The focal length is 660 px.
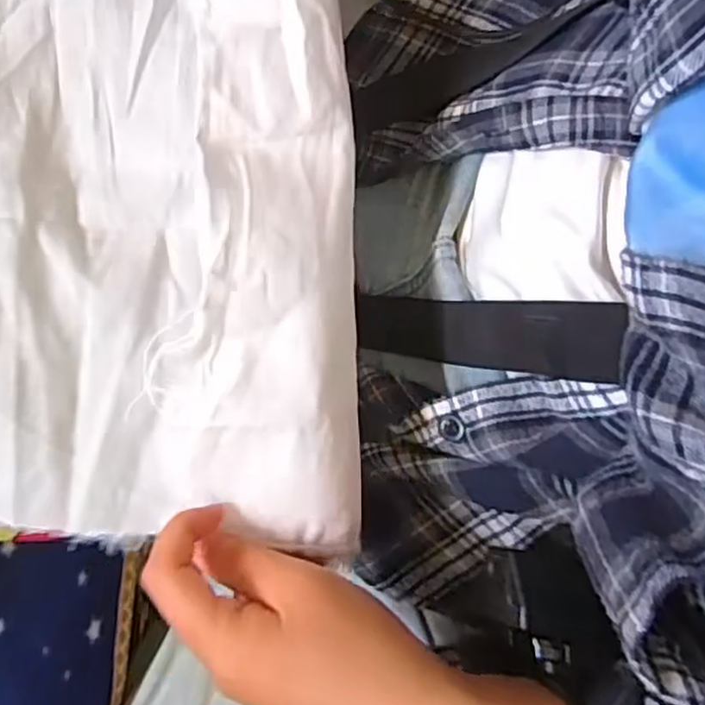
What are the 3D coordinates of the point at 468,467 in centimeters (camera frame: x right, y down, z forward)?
(5.0, 5.0, 34.3)

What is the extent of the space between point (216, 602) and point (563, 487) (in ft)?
0.51

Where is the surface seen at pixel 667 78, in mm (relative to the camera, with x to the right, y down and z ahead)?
(102, -92, 229)

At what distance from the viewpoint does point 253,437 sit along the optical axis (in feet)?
0.95

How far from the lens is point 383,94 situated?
393 mm

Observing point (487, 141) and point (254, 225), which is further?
point (487, 141)

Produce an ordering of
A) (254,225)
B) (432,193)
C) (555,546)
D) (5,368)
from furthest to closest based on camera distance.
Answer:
(432,193)
(555,546)
(5,368)
(254,225)

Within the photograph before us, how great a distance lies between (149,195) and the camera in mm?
339

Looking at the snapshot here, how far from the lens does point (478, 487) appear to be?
13.55 inches

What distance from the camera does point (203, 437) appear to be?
28.8cm

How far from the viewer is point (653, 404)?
23.3 cm

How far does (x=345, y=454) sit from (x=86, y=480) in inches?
5.21

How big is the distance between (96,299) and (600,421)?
23.5 cm

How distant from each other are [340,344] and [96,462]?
140 millimetres

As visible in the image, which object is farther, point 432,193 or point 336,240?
point 432,193

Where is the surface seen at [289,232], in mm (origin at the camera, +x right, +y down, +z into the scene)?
(-28, -53, 284)

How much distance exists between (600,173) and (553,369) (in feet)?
0.28

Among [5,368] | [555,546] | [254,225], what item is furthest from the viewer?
[555,546]

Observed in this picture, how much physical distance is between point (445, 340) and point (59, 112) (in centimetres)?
24.7

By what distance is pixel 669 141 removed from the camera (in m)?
0.24

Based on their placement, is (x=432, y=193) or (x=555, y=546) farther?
(x=432, y=193)

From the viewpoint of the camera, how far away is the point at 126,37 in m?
0.34

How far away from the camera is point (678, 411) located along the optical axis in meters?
0.23
